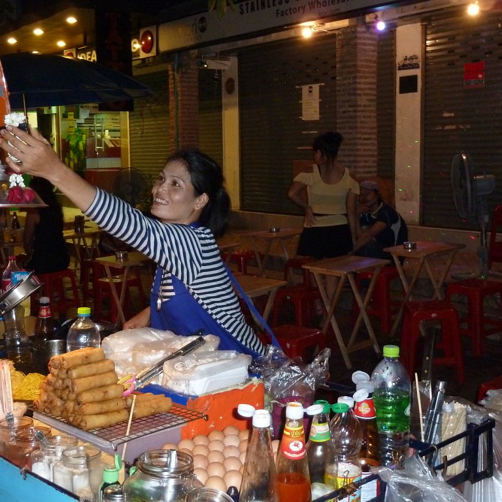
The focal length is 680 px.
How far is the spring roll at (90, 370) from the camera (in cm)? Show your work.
Edge pixels: (59, 376), (114, 364)
Real size ≈ 19.8 cm
Apparent size = √((114 − 59)² + (376 − 364)²) = 56 px
Distance = focal length × real size ÷ apparent size = 680 × 19.8 ÷ 56 = 240.4 cm
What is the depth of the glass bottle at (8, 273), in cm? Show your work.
Edge pixels: (15, 256), (3, 291)
Real size ≈ 26.6 cm
Apparent size = √((15 − 3)² + (291 − 256)²) = 37 px
Distance = focal length × real size ÷ apparent size = 680 × 26.6 ÷ 37 = 488.9 cm
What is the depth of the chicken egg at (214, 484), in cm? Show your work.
Edge pixels: (205, 481), (227, 487)
Real size ≈ 7.1 cm
Apparent size = √((227 − 205)² + (487 − 481)²) = 23 px
Distance = focal length × real size ÷ apparent size = 680 × 7.1 ÷ 23 = 209.9 cm
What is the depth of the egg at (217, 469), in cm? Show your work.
Edge pixels: (206, 469), (225, 469)
Real size ≈ 6.2 cm
Apparent size = 225 − 206 = 19 px
Distance = focal length × real size ÷ apparent size = 680 × 6.2 ÷ 19 = 221.9 cm
